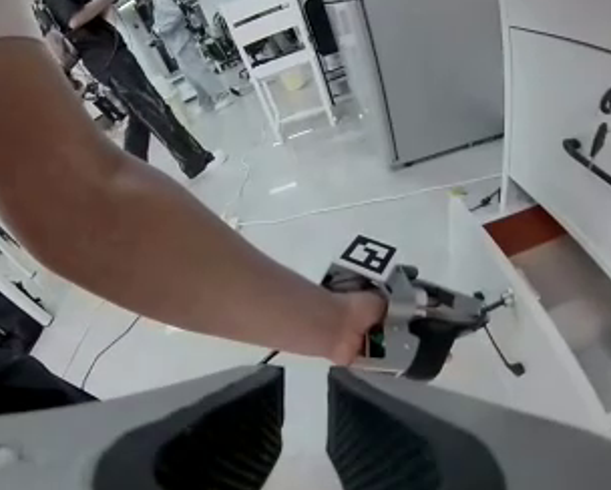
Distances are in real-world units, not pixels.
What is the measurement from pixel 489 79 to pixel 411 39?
13.80 inches

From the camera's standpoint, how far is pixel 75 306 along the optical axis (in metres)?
1.291

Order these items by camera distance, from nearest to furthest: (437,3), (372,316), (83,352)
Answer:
1. (372,316)
2. (437,3)
3. (83,352)

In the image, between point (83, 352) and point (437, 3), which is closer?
point (437, 3)

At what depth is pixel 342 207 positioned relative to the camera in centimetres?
116.6

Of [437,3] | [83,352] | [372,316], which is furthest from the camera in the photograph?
[83,352]

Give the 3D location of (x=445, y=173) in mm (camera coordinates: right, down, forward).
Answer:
(542, -270, 1097)

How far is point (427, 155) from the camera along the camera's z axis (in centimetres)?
114.2

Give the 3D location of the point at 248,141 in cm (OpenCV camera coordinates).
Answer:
(-37.0, -66.5, 186.4)

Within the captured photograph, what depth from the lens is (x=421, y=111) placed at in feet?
3.308

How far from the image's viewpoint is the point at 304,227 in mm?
1165

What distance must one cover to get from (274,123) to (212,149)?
573 millimetres

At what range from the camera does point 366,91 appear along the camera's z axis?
0.999 m

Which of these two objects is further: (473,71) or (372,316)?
(473,71)

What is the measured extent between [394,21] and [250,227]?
941 mm

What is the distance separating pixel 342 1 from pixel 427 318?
0.954 metres

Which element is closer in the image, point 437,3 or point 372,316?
point 372,316

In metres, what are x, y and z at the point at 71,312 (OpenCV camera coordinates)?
(-1.145, 0.350, 1.268)

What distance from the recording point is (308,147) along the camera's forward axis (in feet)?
5.081

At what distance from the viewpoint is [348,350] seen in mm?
286

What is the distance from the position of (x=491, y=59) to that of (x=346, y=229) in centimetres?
81.8

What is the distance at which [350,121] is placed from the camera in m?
1.594

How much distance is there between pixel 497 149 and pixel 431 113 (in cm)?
32.5
